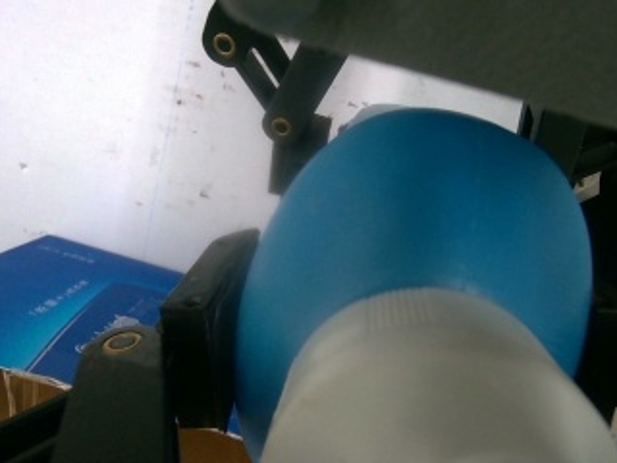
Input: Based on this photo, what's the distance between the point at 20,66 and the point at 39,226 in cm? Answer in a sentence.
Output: The direct distance between the point at 20,66 and the point at 39,226 works out to 13.3 cm.
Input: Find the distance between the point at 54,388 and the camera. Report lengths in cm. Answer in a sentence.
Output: Measured from the camera, the point at 54,388 is 27.4 cm away.
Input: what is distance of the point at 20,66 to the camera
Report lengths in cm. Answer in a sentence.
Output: The point at 20,66 has a depth from the camera of 34.4 cm.
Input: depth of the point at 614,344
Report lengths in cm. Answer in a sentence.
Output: The point at 614,344 appears at a camera distance of 6.6 cm.
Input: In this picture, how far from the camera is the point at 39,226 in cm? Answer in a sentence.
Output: The point at 39,226 appears at a camera distance of 38.4 cm.
